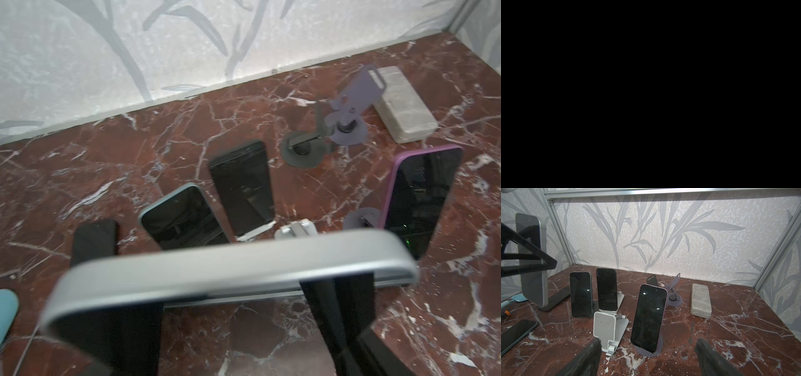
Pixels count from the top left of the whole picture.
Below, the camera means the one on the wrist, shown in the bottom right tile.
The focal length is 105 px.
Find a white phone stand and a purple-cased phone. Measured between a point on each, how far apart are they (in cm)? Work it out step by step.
White phone stand: at (606, 329), depth ≈ 27.7 cm
Purple-cased phone: at (648, 318), depth ≈ 25.6 cm
Difference across the image ≈ 11.6 cm
Depth difference = 27.7 - 25.6 = 2.1 cm
Straight-line distance = √(difference across the image² + depth difference²) = √(11.6² + 2.1²) = 11.8 cm
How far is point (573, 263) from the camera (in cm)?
82.5
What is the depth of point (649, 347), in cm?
25.3
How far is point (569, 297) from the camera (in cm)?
48.1
